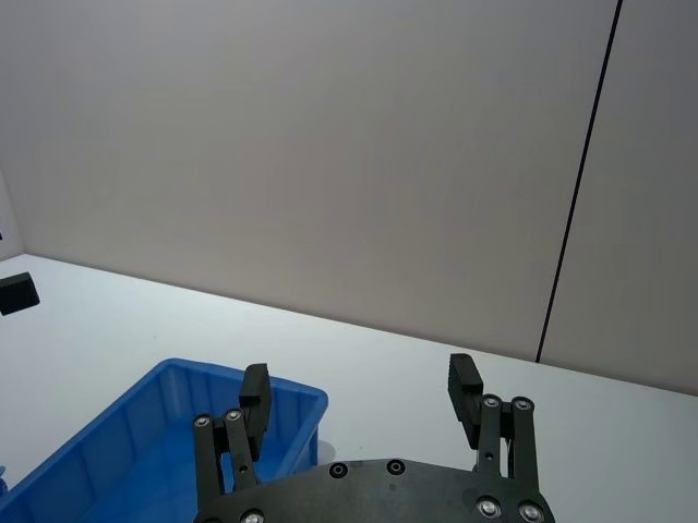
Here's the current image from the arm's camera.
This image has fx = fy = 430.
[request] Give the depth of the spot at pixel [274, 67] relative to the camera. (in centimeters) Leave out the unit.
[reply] 55.3
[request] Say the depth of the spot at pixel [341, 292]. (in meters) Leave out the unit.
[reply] 0.637
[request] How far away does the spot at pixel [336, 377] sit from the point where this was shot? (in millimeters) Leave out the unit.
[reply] 524
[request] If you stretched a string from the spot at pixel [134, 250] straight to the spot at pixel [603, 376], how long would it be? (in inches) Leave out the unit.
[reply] 29.7
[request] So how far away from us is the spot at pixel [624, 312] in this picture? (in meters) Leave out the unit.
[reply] 0.498
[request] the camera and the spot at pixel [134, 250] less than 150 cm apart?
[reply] yes
